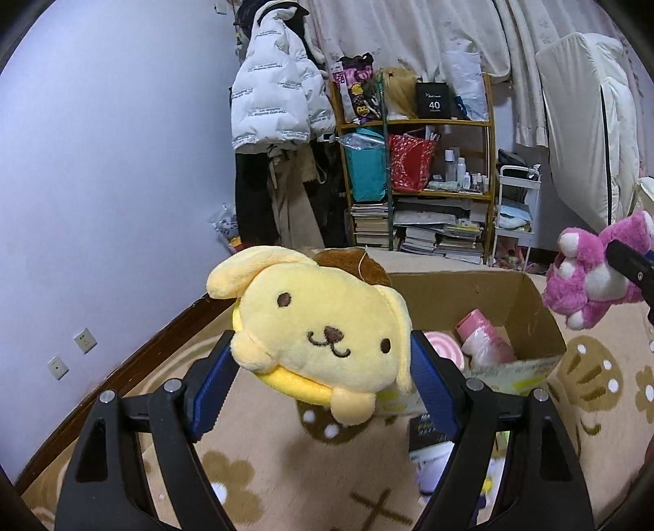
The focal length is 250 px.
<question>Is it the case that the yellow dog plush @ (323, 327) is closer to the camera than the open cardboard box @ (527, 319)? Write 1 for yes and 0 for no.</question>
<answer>1</answer>
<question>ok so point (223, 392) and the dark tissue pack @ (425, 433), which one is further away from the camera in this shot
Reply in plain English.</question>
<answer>The dark tissue pack @ (425, 433), by depth.</answer>
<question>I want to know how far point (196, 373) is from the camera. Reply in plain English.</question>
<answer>Point (196, 373) sits about 76 millimetres away.</answer>
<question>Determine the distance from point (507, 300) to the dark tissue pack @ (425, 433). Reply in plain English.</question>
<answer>About 223 millimetres apart.</answer>
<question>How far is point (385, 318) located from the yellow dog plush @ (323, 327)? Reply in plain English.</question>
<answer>Around 29 millimetres, point to point.</answer>
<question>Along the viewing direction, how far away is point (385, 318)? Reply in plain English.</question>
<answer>That's 106 millimetres.</answer>
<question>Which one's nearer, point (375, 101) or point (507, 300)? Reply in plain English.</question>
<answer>Point (507, 300).</answer>
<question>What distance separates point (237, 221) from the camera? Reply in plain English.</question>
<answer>Close to 1134 millimetres.</answer>
